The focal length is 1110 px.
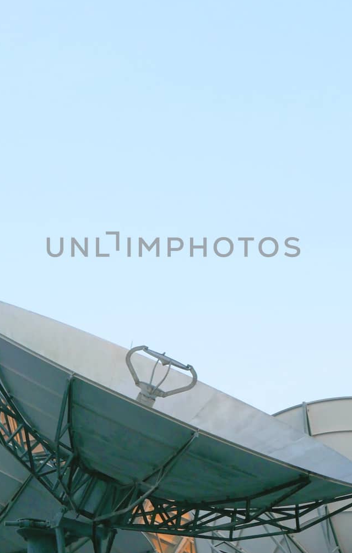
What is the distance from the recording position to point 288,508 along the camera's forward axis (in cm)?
3032

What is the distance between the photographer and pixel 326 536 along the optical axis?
37917mm

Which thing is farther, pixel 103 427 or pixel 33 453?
pixel 33 453

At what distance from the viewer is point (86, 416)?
26.0 m

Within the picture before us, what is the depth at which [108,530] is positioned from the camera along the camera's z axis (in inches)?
1190

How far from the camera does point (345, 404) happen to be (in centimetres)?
3977

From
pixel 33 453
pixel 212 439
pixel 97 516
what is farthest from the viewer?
pixel 33 453

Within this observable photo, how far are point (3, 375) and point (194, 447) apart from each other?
18.0ft

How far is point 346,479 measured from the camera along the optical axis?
27376 millimetres

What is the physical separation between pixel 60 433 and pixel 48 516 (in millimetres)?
11364

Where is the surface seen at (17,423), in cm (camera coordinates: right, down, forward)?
(-425, 397, 3005)

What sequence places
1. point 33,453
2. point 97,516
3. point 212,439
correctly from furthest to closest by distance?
point 33,453 > point 97,516 > point 212,439

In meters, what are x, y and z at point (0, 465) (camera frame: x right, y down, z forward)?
(-5.66, 6.09, 36.04)

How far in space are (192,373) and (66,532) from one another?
6628 mm

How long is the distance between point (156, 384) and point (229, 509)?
3.87m

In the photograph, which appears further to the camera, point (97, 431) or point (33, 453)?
point (33, 453)

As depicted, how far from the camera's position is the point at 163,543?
5395 cm

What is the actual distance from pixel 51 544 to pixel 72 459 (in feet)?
12.0

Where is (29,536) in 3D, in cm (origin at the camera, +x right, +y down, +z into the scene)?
(-392, 698, 3001)

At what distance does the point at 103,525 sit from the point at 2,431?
151 inches

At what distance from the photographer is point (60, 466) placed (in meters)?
27.9

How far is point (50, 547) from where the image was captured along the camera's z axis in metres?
30.3
